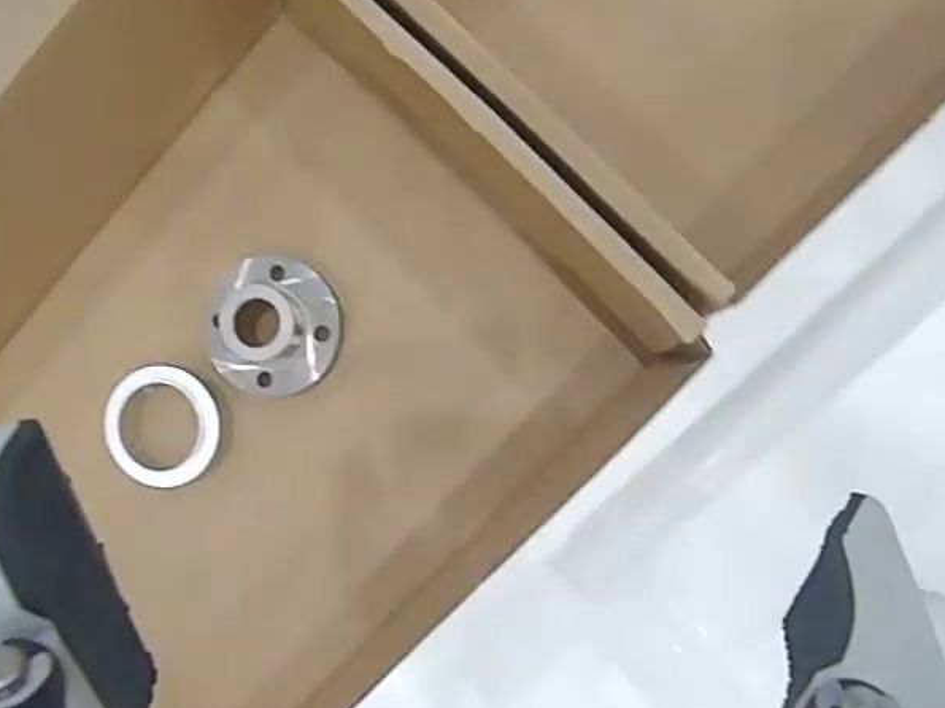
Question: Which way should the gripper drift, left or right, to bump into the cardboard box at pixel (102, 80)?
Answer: left

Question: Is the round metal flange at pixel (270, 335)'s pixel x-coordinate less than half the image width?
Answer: yes

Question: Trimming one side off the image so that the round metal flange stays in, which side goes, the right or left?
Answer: right

